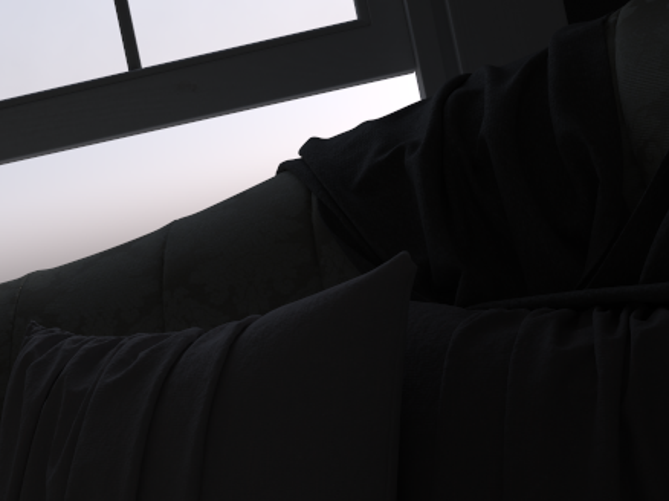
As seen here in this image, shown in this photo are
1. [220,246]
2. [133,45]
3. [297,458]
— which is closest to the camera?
[297,458]

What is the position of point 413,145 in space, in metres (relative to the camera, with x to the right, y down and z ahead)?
(0.09, -0.13, 1.66)

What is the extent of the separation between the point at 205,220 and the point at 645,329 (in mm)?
686

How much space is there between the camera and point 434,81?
2.25 meters

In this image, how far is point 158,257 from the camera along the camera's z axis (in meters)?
1.76

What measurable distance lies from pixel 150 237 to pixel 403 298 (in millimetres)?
567

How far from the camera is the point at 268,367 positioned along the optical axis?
132 centimetres

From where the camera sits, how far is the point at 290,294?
5.42 ft

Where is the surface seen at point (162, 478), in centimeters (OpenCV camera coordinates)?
(-17, 22, 130)

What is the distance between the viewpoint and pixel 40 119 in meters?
2.30

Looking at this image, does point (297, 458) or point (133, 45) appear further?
point (133, 45)

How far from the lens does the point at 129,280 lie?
5.71 feet

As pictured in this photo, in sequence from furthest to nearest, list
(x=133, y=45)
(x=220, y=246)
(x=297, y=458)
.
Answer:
(x=133, y=45) → (x=220, y=246) → (x=297, y=458)

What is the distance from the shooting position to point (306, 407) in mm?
1291

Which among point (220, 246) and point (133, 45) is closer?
point (220, 246)

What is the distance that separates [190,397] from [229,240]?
0.43 meters

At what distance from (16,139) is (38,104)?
0.07 m

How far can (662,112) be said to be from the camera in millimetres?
1497

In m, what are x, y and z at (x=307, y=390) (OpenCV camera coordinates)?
(-0.03, 0.13, 1.30)

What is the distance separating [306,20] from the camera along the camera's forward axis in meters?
2.33

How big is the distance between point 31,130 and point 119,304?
70cm

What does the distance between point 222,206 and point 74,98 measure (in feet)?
1.99
